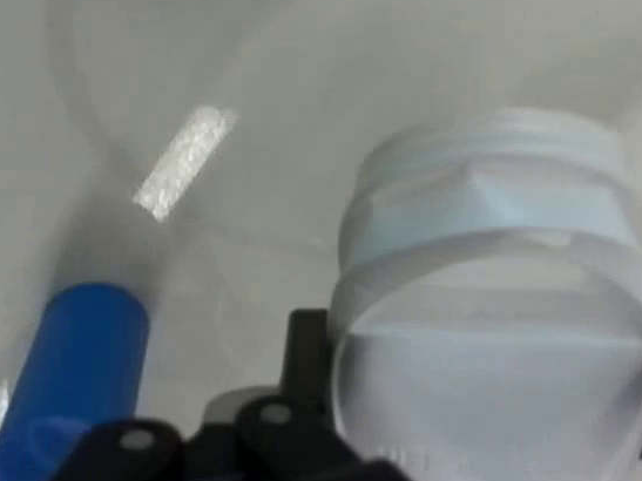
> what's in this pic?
A wrist-camera view of a pale, glossy surface with a blue cylindrical object on the left, a translucent whitish container-like object on the right, and black gripper parts at the bottom.
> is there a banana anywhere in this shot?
No, there's no banana in view.
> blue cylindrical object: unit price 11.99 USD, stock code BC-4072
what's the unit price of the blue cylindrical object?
The unit price is 11.99 USD.
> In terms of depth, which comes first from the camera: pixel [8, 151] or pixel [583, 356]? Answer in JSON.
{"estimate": "pixel [583, 356]"}
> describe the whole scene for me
The camera looks at a pale greyish surface with a bright rectangular patch of light on it. A blue cylindrical object sits at the lower left, and a big whitish, rounded container-like object fills much of the right side. Black gripper parts with round grey fasteners poke in from the bottom edge.
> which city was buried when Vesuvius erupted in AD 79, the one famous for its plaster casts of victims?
That was Pompeii.
